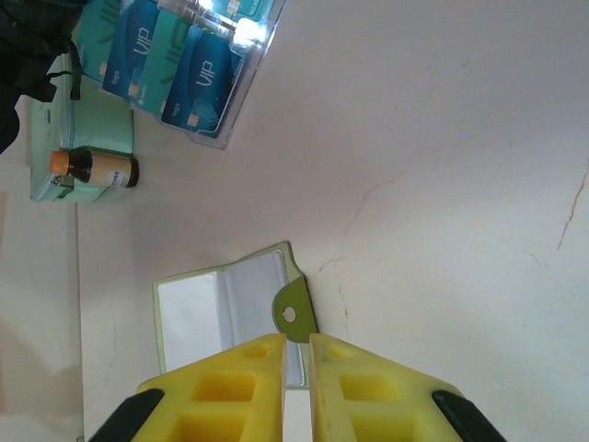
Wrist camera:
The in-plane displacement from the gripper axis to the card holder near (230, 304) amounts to 5.7 centimetres left and 13.3 centimetres down.
